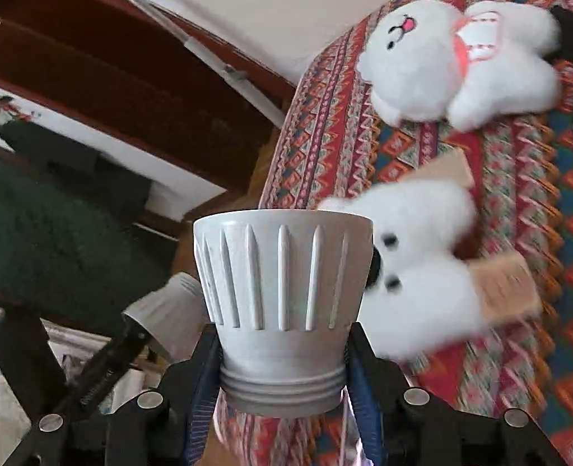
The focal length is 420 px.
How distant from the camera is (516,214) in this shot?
243 millimetres

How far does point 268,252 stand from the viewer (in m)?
0.080

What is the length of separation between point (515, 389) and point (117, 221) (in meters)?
2.398

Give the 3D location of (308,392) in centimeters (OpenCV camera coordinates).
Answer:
(0.5, 3.7, 8.5)

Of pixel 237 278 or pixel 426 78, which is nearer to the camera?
pixel 237 278

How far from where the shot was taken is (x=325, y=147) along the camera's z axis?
49.8cm

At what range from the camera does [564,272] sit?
19.9cm

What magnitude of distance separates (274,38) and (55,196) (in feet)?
6.028

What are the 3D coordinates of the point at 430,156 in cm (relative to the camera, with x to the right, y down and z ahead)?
(13.4, -7.2, 33.9)

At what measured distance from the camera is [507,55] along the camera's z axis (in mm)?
234

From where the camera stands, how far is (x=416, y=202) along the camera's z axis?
240 millimetres

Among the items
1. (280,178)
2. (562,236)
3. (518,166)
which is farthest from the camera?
(280,178)

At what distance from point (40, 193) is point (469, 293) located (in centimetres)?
239.8

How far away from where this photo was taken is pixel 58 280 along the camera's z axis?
1.918 m

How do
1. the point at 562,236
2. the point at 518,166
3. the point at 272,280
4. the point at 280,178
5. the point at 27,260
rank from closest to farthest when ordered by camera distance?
1. the point at 272,280
2. the point at 562,236
3. the point at 518,166
4. the point at 280,178
5. the point at 27,260

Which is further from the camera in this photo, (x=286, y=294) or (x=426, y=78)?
(x=426, y=78)

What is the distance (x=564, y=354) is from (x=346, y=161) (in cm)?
32.4

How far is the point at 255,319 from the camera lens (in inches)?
3.28

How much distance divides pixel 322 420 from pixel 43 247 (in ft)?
7.029

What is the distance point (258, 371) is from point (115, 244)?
2377mm

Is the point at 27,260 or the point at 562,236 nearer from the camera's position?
the point at 562,236

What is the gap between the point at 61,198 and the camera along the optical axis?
2061 millimetres

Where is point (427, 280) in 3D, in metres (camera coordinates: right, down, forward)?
(0.084, 0.027, 0.218)
